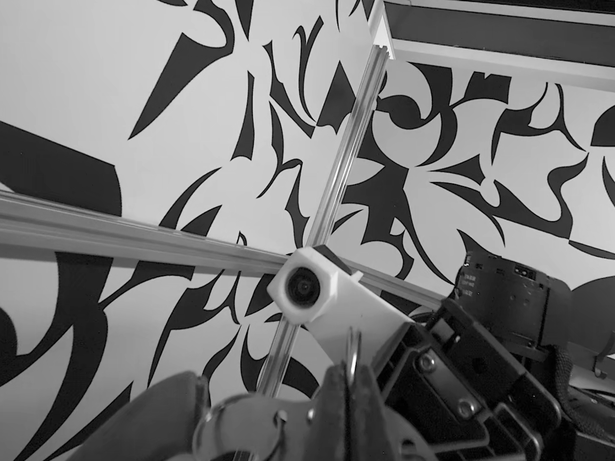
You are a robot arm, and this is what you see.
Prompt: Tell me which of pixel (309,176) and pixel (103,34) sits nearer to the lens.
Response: pixel (103,34)

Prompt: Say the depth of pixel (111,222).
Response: 33.1 centimeters

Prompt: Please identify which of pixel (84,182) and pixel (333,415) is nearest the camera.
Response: pixel (333,415)

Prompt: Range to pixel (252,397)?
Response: 11.2 centimeters

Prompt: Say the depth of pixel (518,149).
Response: 66.2 centimeters

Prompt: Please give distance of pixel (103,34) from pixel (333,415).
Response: 33.9 centimeters

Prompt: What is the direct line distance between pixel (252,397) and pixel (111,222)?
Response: 27.5 centimeters

